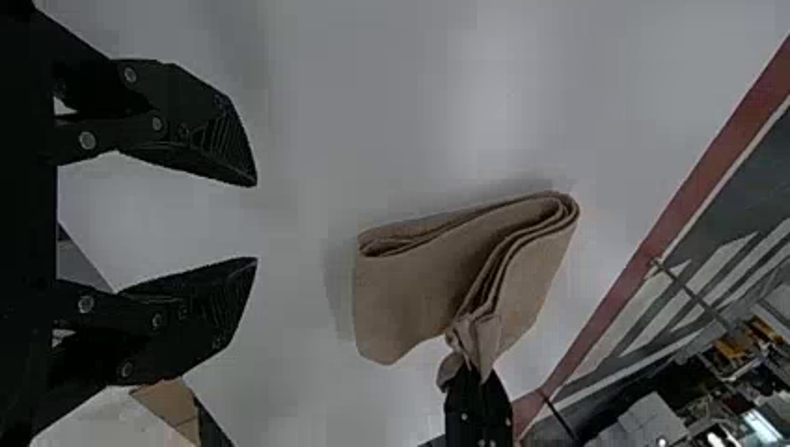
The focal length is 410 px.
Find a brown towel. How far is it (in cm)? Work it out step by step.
Position in the image: (453, 274)
Edge pixels: (454, 213), (488, 373)
Apparent size = √((488 − 454)² + (373 − 213)²) = 164 px
Physical size ≈ 14.3 cm
Distance from the camera = focal length × physical size ÷ apparent size = 410 × 14.3 ÷ 164 = 35.8 cm
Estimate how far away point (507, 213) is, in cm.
35.8
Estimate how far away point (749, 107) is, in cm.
219.5
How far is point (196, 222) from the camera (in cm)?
24.9
